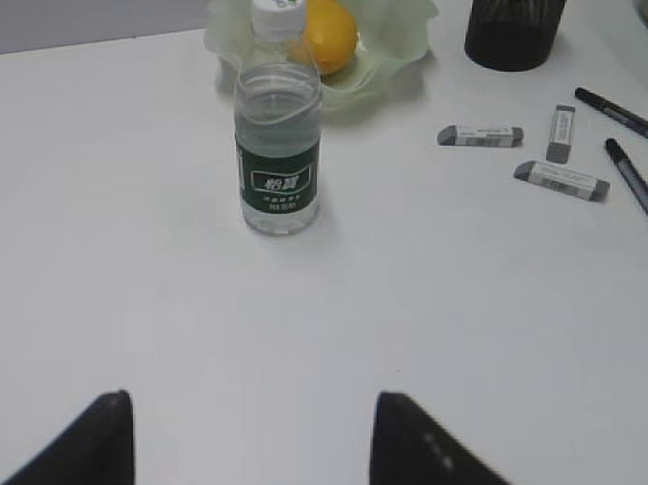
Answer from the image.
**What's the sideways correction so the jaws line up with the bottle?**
Right by 2.1 centimeters.

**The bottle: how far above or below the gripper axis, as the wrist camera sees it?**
Up by 3.8 centimeters.

